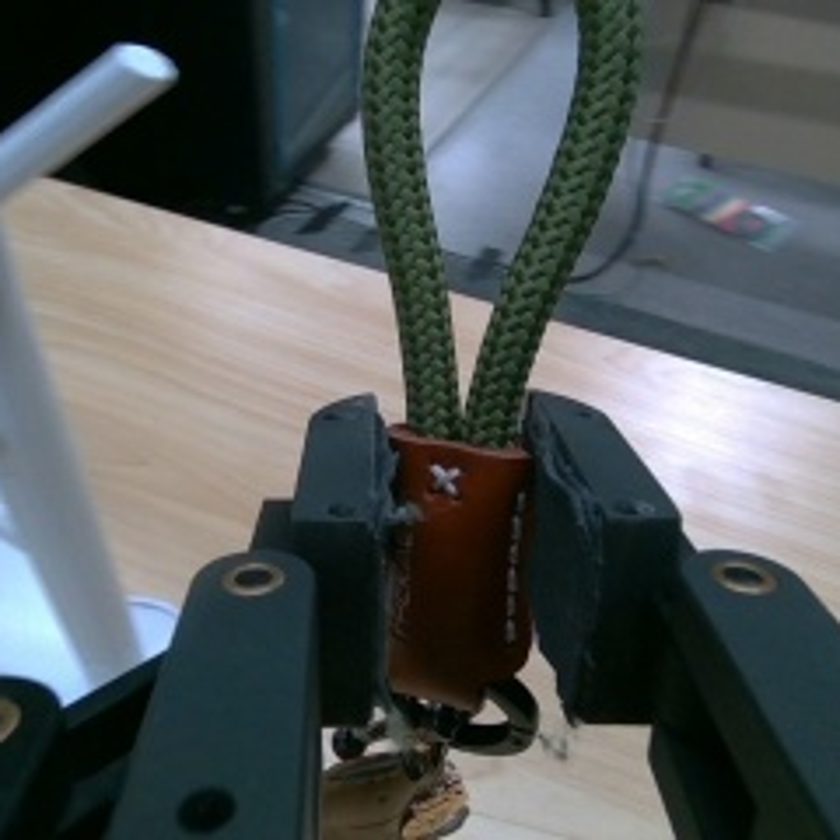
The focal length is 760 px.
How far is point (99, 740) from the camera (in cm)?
6.5
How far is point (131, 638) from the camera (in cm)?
23.4
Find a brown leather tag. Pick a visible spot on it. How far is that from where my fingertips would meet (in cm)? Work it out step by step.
Where the fingertips would meet: at (450, 463), depth ≈ 11.2 cm
Brown leather tag: at (456, 610), depth ≈ 9.4 cm
Forward = object depth − fingertip depth = 9.4 − 11.2 = -1.8 cm
Right of the fingertips ≈ -0.1 cm
Down from the fingertips ≈ 1.7 cm
Straight-line distance = √(forward² + right² + down²) = √((-1.8)² + (-0.1)² + 1.7²) = 2.5 cm
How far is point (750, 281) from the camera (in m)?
1.665
